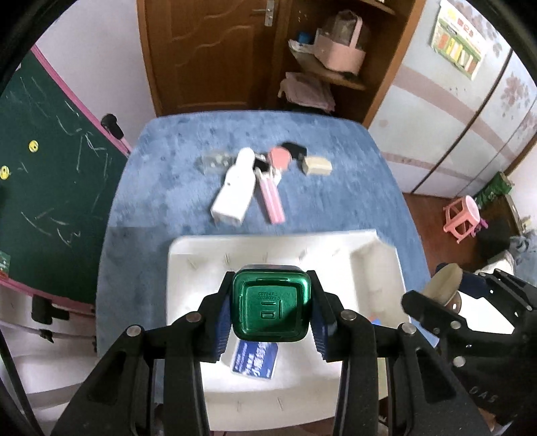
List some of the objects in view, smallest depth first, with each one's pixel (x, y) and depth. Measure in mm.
- blue box: [256, 360]; 224 mm
- white plastic bin: [363, 271]; 328 mm
- white bottle: [231, 204]; 332 mm
- pink tube: [270, 192]; 351 mm
- pink round object: [279, 158]; 384 mm
- beige block: [311, 165]; 398 mm

